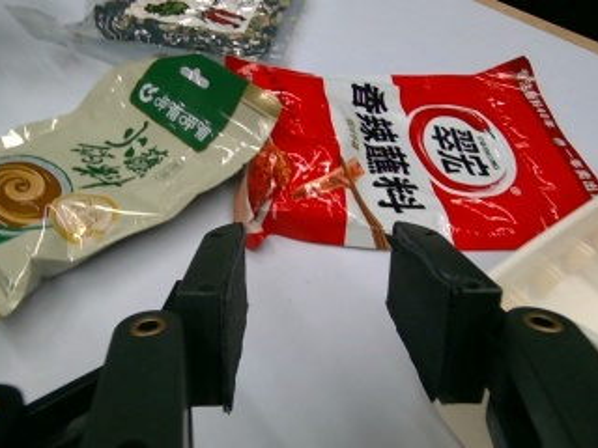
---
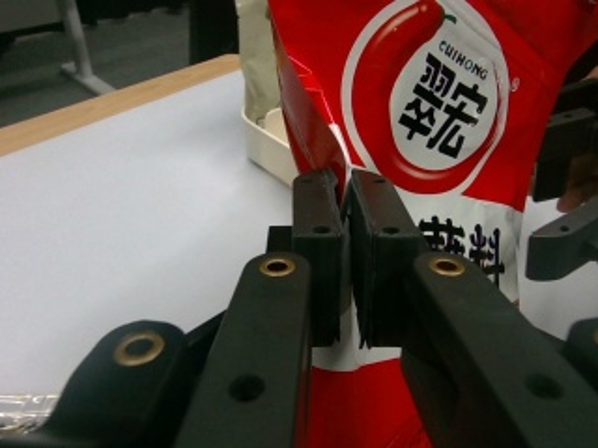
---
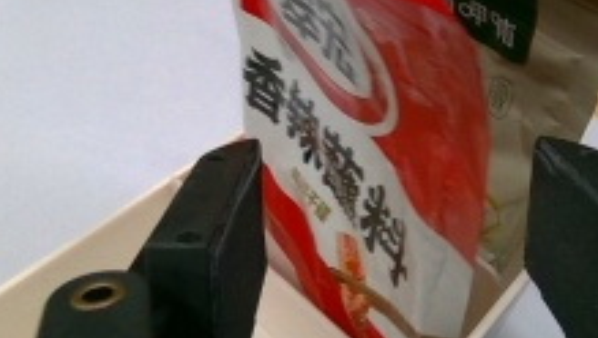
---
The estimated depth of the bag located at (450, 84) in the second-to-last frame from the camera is 132 mm.
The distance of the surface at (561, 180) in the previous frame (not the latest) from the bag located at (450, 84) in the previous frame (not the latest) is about 128 mm.
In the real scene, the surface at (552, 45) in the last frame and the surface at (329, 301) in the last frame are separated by 112 mm, point to point.
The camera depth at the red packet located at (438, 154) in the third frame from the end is 258 mm.
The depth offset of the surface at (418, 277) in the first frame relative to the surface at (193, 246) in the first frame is -114 mm.
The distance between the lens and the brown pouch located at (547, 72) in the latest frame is 176 mm.
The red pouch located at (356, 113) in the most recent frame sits 160 mm from the camera.
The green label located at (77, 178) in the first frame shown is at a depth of 203 mm.
